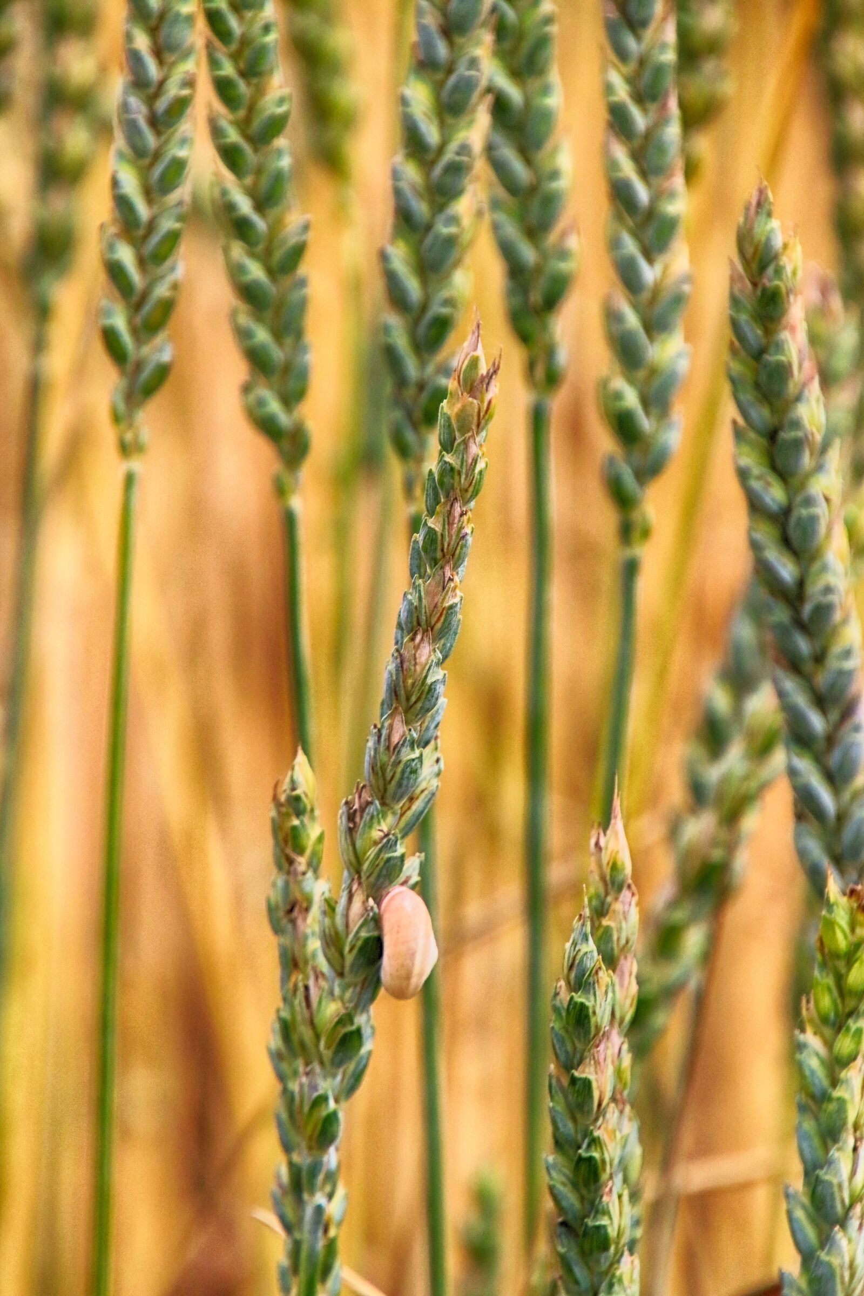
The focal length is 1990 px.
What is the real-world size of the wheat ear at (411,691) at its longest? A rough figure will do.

0.08m

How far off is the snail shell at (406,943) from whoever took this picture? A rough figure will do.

0.24m

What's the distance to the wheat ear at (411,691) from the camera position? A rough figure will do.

0.23m

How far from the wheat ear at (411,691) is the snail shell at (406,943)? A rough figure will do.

0.03m

